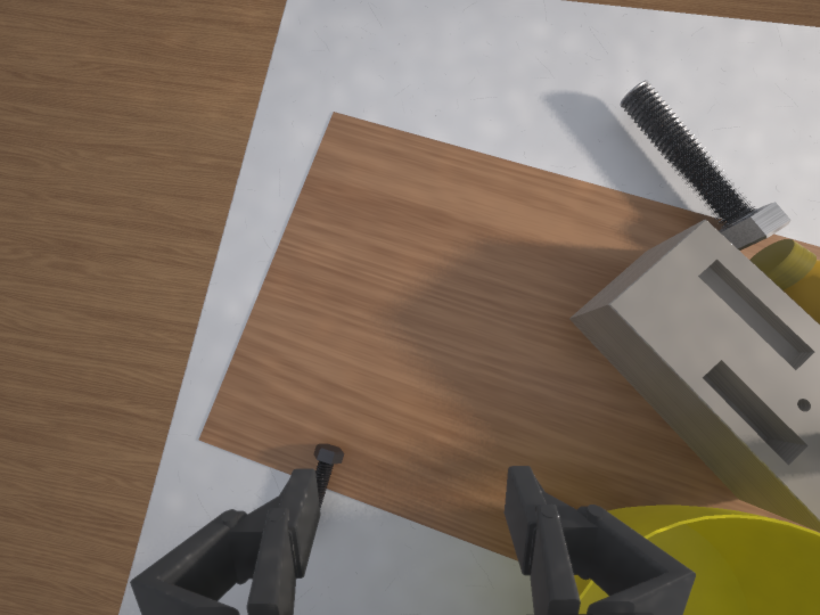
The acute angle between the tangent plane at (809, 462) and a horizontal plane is 0°.
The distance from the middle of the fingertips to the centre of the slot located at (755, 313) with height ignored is 0.187 m.
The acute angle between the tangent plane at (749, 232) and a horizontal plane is 60°.
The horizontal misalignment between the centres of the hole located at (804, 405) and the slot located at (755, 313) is 0.047 m.
